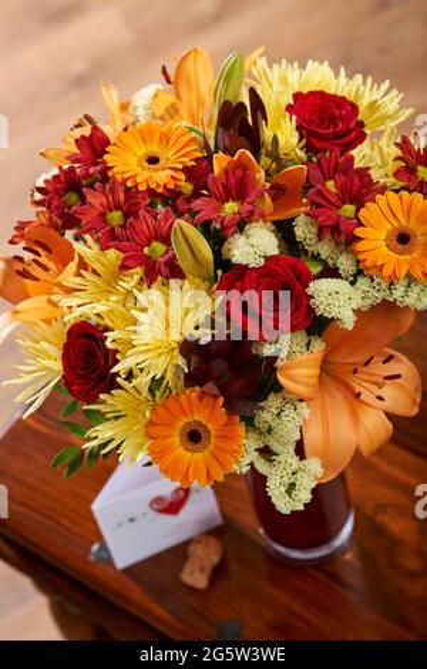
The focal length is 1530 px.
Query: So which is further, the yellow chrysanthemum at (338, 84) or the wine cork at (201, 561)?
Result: wine cork
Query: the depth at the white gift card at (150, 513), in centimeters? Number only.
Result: 123.7
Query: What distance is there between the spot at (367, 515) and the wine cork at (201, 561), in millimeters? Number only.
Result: 143
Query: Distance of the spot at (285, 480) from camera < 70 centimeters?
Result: no
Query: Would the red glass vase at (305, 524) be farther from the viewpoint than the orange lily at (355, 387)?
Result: yes
